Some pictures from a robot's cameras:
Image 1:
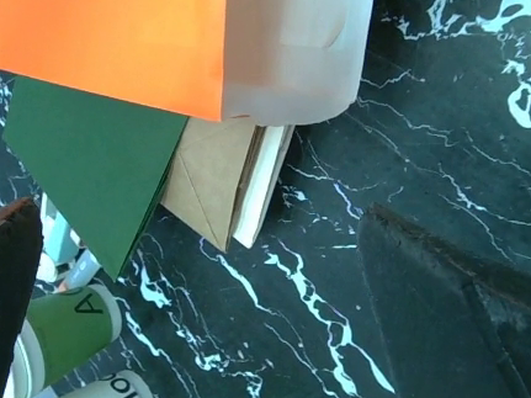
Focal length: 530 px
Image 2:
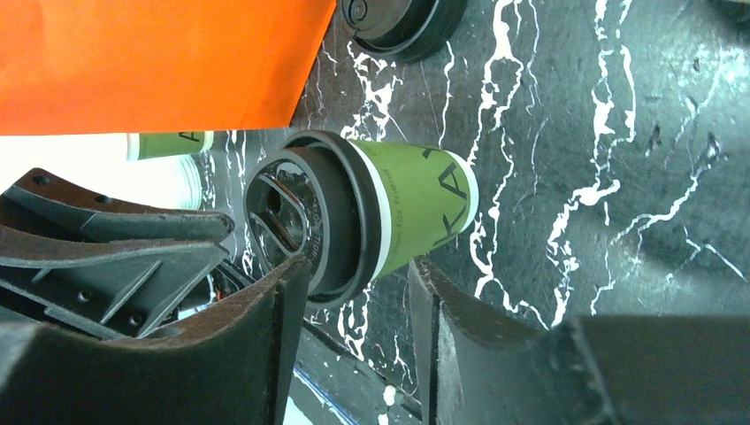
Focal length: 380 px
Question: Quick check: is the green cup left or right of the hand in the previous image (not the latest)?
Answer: left

